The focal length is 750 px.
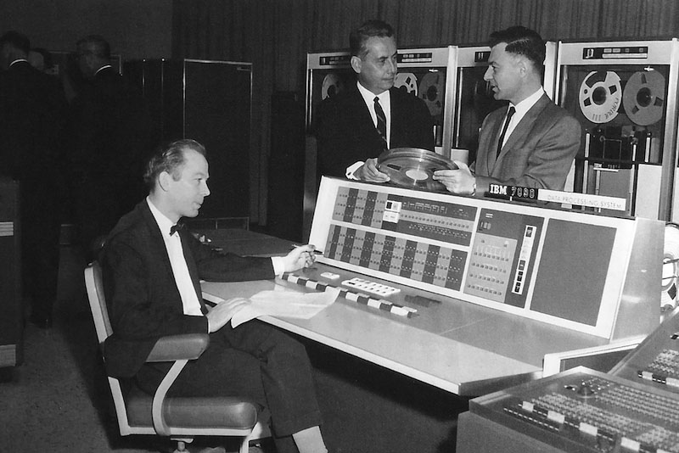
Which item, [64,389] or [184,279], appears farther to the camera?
[64,389]

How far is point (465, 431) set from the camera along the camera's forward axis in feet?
4.87

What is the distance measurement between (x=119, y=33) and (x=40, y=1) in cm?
88

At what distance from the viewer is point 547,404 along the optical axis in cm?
144

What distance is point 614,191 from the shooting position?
4.47m

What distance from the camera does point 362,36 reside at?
10.6ft

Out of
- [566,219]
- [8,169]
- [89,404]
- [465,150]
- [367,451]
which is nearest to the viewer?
[566,219]

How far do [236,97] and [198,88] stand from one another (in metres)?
0.40

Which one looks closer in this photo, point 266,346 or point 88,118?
point 266,346

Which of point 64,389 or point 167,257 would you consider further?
point 64,389

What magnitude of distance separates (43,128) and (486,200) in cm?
309

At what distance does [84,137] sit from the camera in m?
4.47

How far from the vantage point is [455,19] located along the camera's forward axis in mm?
5965

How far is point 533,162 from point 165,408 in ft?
4.88

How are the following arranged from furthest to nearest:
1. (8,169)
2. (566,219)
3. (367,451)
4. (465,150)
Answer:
(465,150) → (8,169) → (367,451) → (566,219)

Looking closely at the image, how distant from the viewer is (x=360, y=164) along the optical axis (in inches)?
119

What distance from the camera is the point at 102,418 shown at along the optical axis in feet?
11.0

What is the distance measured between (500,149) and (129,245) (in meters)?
1.44

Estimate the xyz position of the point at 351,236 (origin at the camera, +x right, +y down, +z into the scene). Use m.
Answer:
(0.05, 0.04, 2.86)

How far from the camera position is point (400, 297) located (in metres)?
2.46

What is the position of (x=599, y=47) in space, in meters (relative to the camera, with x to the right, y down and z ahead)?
(1.50, -1.03, 4.35)

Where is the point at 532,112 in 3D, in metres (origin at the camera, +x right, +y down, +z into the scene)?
(0.71, -0.42, 2.78)

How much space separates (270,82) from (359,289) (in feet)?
18.3
